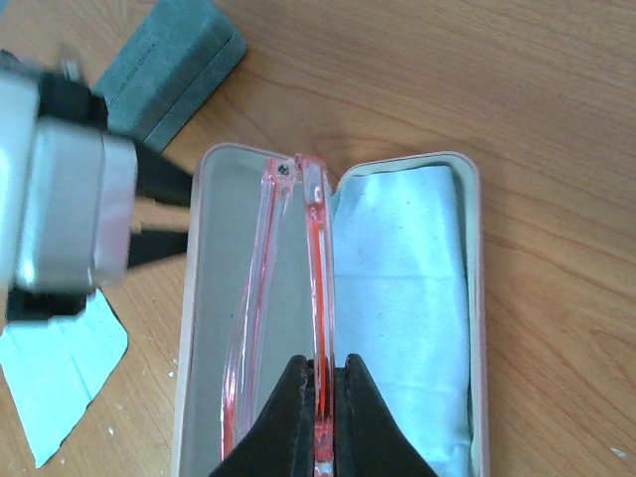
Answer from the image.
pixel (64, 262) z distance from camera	10.4 cm
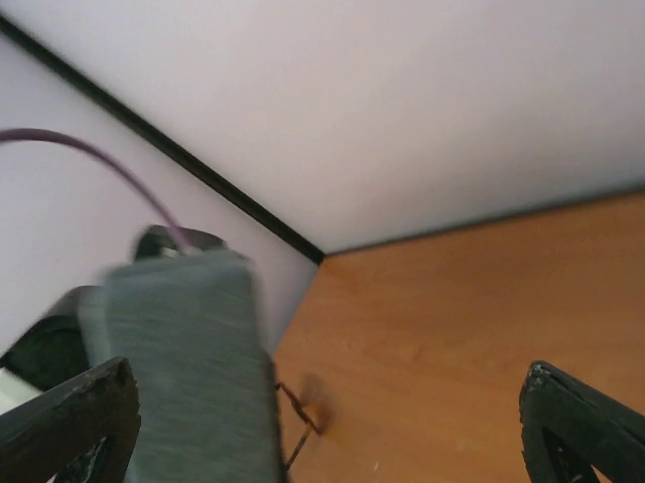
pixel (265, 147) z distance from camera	70.6 cm
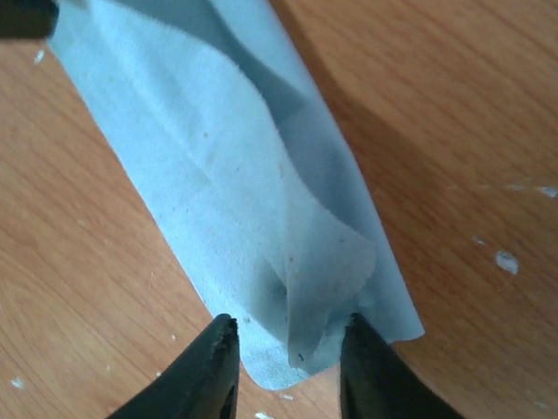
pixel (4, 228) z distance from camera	13.4 cm
